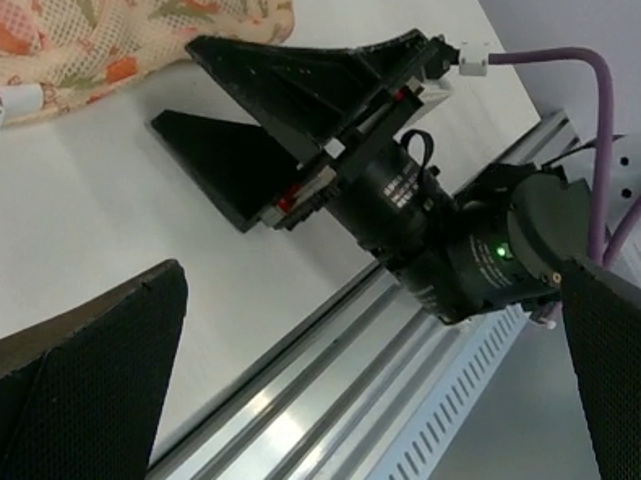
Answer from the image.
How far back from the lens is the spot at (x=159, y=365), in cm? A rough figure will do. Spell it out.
fourteen centimetres

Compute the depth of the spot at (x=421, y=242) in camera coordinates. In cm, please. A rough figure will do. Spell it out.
thirty-five centimetres

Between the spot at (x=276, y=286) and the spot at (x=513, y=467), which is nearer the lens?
the spot at (x=276, y=286)

